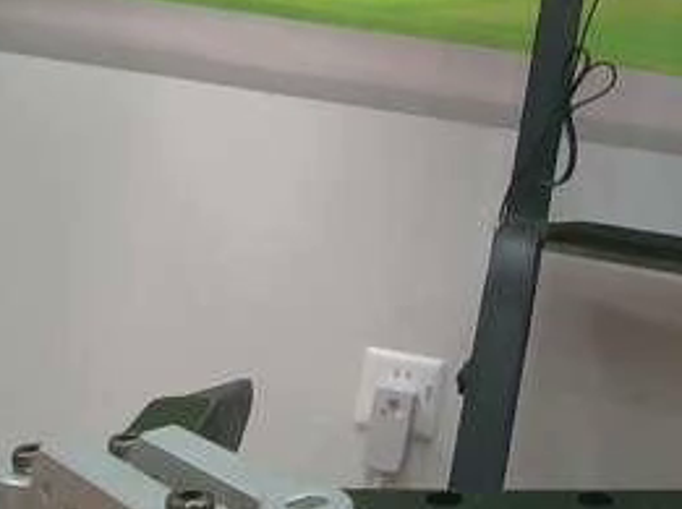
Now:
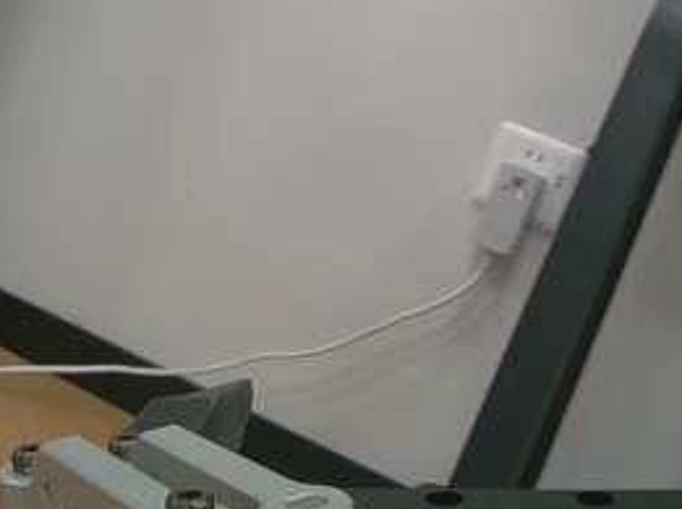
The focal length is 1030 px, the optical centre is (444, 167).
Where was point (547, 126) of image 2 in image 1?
[408, 345]
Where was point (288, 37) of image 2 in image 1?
[152, 307]
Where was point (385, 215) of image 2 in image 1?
[276, 455]
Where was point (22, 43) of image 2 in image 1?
out of view
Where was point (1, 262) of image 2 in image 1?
out of view
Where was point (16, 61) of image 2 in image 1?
out of view
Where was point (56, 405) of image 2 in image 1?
out of view
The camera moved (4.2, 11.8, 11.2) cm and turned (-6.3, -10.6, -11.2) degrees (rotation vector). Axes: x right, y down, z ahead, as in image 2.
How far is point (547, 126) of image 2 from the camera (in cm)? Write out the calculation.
In image 1: (408, 345)
Lens distortion: small
Without the rotation = (408, 345) rotated by (6.3, 10.6, 11.2) degrees = (575, 240)
Parallax in y = 240 − 126 = 114 px
Pixels from centre = 240 − 167 = 73 px
Depth = (focal length × move down − pixels from centre × move ahead) / parallax = (1030 × 11.8 − 73 × 11.2) / 114 = (12154 − 817.6) / 114 = 11336.4 / 114 = 99.4 cm
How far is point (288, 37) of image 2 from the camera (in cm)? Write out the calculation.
In image 1: (152, 307)
Lens distortion: small
Without the rotation = (152, 307) rotated by (6.3, 10.6, 11.2) degrees = (340, 152)
Parallax in y = 152 − 37 = 115 px
Pixels from centre = 152 − 167 = -15 px
Depth = (focal length × move down − pixels from centre × move ahead) / parallax = (1030 × 11.8 − (-15) × 11.2) / 115 = (12154 − (-168)) / 115 = 12322 / 115 = 107.1 cm
